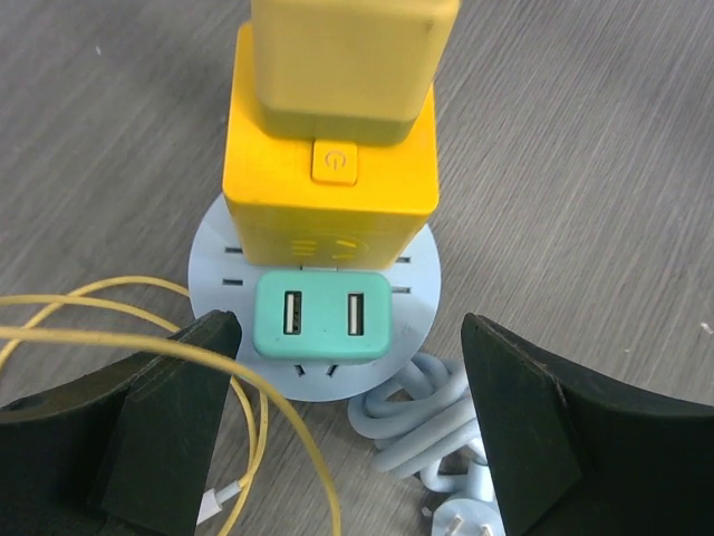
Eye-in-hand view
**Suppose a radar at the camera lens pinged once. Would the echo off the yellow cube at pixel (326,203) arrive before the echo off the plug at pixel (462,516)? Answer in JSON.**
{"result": "yes"}

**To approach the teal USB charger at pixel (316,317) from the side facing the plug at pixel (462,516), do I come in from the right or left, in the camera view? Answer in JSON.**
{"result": "right"}

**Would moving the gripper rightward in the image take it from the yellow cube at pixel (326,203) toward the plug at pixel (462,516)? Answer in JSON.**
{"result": "yes"}

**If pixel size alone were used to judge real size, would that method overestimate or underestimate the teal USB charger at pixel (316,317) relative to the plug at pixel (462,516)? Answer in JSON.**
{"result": "overestimate"}

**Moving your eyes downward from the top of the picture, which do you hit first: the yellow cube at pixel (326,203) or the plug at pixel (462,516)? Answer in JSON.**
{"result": "the yellow cube"}

